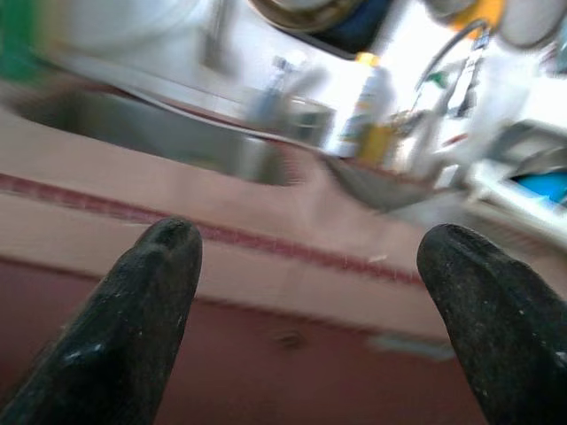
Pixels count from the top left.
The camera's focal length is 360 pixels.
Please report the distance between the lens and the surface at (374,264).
0.374 m

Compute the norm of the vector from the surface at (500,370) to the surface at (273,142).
0.723 m

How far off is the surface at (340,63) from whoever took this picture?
0.826 m

